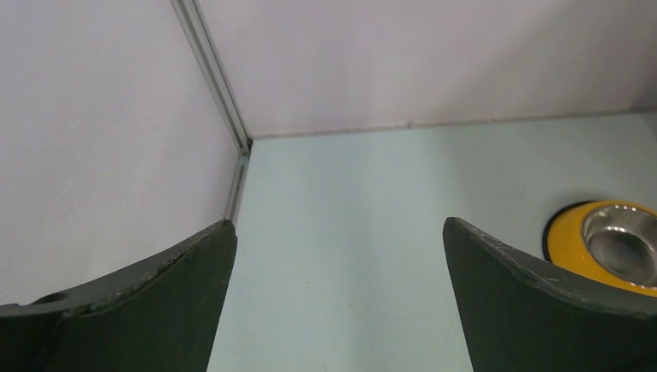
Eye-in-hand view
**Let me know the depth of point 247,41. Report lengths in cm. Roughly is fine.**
Roughly 66cm.

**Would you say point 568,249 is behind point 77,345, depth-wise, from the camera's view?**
Yes.

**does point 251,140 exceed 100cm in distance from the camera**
No.

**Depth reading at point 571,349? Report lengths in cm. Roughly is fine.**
Roughly 6cm.

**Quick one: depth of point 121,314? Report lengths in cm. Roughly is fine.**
Roughly 8cm.

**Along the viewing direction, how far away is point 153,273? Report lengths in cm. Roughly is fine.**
Roughly 9cm.

